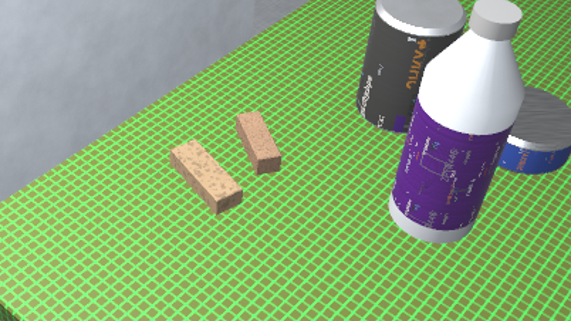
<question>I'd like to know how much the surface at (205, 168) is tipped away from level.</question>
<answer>0°.</answer>
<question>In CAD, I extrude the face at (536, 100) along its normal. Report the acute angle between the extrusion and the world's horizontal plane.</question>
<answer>90°.</answer>
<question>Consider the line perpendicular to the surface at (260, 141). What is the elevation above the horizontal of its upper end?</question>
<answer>89°.</answer>
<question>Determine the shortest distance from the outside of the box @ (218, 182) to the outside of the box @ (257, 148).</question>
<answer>3 cm.</answer>
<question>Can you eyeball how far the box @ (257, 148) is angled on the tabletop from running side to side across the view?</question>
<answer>70°.</answer>
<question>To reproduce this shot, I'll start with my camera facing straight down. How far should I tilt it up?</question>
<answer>47°.</answer>
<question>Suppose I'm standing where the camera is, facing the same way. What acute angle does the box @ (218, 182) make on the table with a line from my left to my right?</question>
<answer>53°.</answer>
